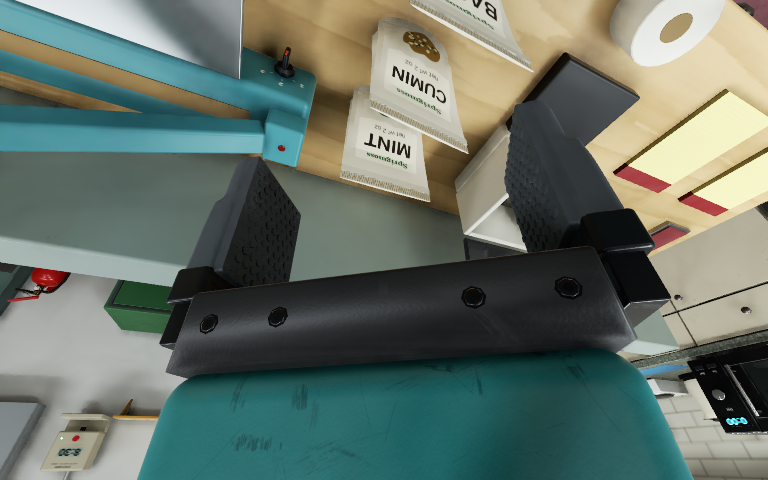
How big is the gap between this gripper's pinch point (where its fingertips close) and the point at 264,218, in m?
0.053

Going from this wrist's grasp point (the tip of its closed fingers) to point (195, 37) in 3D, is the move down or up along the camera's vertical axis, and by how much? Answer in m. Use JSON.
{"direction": "up", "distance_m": 0.148}

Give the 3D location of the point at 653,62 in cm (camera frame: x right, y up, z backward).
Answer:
(27.3, 18.0, -31.1)

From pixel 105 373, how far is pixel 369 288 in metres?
2.644

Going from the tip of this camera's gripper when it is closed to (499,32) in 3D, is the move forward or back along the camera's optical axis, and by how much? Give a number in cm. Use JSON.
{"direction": "forward", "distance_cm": 10.9}

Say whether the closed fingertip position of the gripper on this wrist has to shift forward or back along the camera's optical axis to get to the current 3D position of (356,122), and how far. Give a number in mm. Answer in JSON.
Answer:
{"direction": "forward", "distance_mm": 218}

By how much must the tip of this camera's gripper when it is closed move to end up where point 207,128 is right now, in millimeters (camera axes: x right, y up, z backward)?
(-167, 75, -160)

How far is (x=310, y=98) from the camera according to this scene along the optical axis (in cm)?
33.5

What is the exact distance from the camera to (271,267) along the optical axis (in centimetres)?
11.8

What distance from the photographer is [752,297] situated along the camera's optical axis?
1.253 metres

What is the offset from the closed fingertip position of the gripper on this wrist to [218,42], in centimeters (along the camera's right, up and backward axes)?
(-14.9, 14.6, -14.6)

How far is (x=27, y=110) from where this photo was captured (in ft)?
0.756

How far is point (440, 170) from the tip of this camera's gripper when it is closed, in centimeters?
38.4

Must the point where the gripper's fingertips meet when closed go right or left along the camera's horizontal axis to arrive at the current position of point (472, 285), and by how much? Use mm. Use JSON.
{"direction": "right", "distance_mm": 16}

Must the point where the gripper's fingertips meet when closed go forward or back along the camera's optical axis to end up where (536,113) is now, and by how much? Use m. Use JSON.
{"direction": "back", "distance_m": 0.030}

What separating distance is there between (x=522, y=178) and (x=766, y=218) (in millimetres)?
1936

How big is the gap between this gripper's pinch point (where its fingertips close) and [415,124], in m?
0.148

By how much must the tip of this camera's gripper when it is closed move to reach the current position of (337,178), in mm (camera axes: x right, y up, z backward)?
(-78, 71, -376)

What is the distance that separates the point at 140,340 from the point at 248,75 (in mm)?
2447

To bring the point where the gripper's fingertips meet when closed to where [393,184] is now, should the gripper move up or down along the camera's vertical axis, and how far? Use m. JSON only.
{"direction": "up", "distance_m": 0.029}
